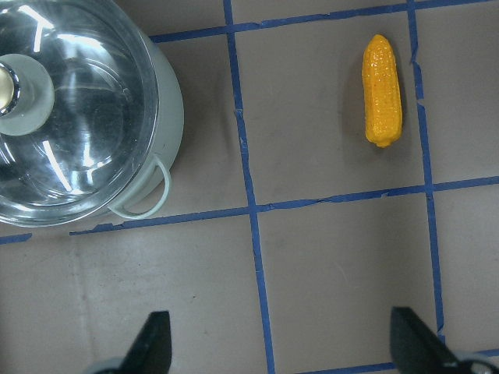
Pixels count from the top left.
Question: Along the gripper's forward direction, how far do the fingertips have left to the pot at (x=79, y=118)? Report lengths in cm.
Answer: 22.4

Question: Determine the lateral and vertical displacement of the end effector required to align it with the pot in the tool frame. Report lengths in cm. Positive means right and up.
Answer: [-18.9, +10.4]

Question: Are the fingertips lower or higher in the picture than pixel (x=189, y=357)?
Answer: higher

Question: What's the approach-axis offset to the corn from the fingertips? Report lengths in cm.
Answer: 29.6

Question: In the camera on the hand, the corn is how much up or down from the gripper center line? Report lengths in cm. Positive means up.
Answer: +14.3

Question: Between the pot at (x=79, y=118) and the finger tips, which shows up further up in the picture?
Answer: the pot at (x=79, y=118)

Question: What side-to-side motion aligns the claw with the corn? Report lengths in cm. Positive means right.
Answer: +14.6

